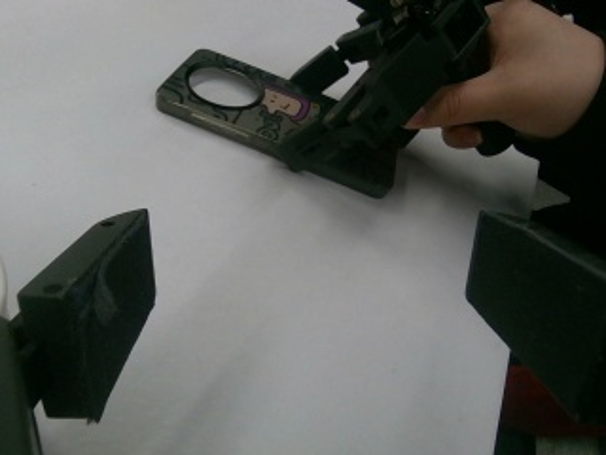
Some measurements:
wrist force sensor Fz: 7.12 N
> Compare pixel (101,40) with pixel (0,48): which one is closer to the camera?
pixel (0,48)
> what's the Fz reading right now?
Fz is reading 7.12 N.
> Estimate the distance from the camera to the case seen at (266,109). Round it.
11 in
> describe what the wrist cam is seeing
A person's hand holds a dark gripper-like tool against a flat, dark phone-case-like object on a white surface, with two dark gripper jaws in the foreground.
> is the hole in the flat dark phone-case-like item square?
No, it's rounded.
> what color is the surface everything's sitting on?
The surface is white.
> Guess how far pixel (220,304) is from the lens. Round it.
8 in
